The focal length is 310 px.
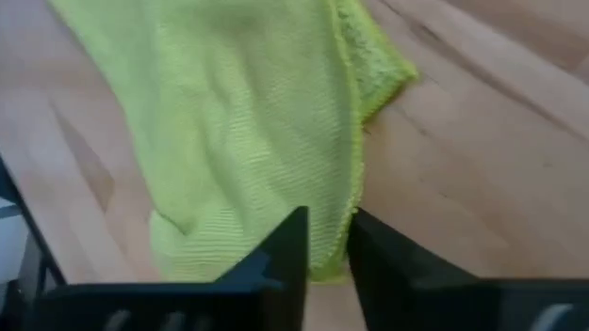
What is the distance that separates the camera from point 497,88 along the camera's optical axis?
0.286 feet

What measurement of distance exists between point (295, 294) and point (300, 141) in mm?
67

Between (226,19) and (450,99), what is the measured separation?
0.097 meters

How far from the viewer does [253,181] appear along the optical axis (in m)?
0.135

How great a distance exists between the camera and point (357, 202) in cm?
11.2

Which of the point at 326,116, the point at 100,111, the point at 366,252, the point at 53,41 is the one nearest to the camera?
the point at 366,252

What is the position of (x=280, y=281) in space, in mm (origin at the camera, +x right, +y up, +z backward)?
(-3, -22, -57)

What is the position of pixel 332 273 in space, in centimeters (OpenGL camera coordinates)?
(1.5, -4.2, -11.9)

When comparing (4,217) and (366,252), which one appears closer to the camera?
(366,252)

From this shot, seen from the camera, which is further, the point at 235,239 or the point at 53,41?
the point at 53,41

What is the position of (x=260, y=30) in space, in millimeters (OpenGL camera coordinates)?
(-14, 56, -126)

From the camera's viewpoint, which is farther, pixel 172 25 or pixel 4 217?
pixel 4 217

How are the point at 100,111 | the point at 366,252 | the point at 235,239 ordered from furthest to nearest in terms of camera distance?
the point at 100,111 > the point at 235,239 > the point at 366,252

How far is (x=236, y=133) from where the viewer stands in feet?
0.451

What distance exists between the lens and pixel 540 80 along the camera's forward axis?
3.22 inches

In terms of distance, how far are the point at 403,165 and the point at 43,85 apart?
291 millimetres

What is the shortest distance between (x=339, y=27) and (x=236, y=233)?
0.099m

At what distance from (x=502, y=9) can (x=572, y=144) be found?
0.137 feet

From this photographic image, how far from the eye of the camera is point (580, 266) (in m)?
0.081

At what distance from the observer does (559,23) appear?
7.9 centimetres

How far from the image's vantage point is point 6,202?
31.1 cm

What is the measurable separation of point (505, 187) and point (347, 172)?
0.049 metres

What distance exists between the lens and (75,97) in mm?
225
